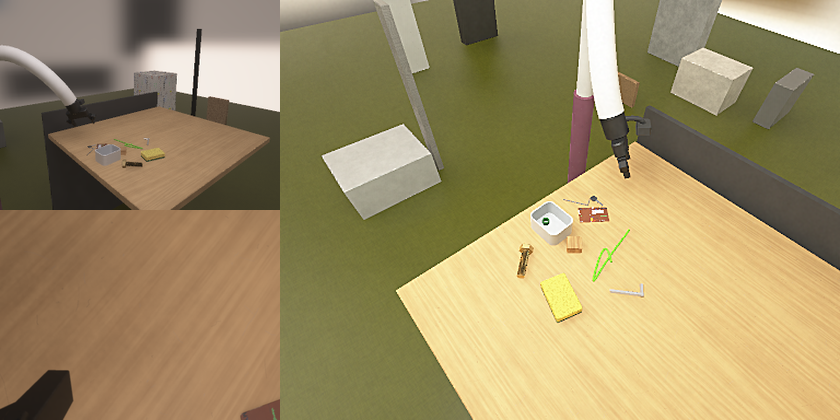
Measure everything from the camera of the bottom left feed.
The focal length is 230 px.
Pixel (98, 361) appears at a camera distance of 188 mm.
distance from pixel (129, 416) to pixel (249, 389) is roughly 110 mm
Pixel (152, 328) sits 197 mm from the camera.
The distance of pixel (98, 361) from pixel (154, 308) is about 63 mm.
